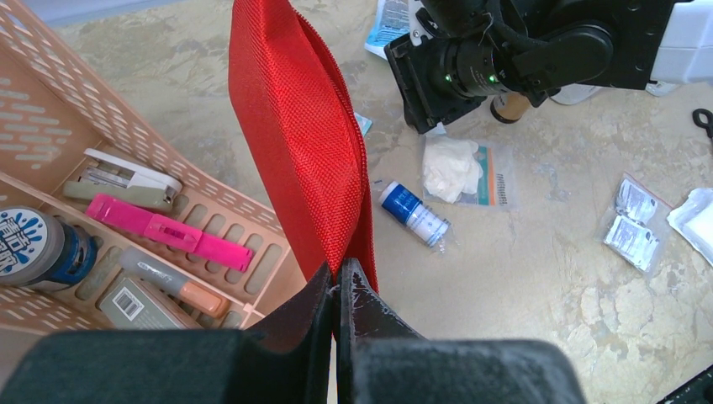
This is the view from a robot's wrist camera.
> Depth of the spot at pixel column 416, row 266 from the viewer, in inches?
Approximately 16.1 in.
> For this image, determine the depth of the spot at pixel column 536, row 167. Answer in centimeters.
The depth is 47.2 cm.
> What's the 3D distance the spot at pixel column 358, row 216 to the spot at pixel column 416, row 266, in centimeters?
Around 27.1 cm, point to point.
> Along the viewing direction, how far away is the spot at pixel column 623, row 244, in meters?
I'd say 0.438 m.
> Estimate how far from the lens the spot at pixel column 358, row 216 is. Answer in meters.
Its depth is about 0.153 m.
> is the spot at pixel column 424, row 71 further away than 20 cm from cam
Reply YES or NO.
YES.
